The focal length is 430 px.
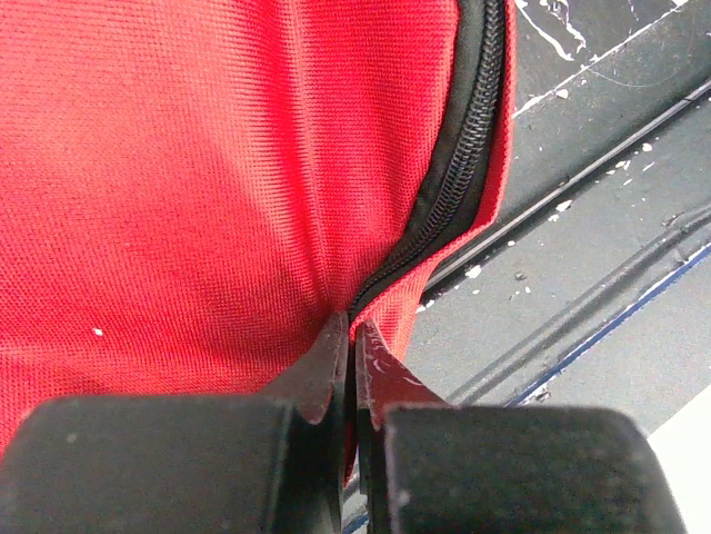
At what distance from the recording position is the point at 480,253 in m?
0.183

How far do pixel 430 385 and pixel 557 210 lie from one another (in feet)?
0.304

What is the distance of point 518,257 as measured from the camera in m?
0.183

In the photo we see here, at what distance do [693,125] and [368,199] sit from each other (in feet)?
0.541

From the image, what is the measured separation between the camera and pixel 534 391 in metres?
0.188

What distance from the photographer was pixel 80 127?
12.2cm

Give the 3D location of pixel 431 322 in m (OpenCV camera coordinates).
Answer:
(0.030, 0.021, 0.177)

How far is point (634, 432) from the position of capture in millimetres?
33

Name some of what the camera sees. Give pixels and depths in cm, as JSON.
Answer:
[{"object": "zipper", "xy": [467, 145], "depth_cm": 14.5}]

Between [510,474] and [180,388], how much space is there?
136mm

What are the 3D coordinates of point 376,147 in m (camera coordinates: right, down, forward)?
(0.006, -0.042, 0.146)

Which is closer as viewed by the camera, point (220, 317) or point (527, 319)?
point (220, 317)

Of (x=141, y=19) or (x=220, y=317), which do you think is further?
(x=220, y=317)

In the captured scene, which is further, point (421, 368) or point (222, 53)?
point (421, 368)

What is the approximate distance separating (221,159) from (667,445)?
236 mm

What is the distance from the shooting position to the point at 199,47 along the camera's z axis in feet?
0.405

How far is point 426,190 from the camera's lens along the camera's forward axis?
5.83 inches

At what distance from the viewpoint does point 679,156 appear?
19.7 cm
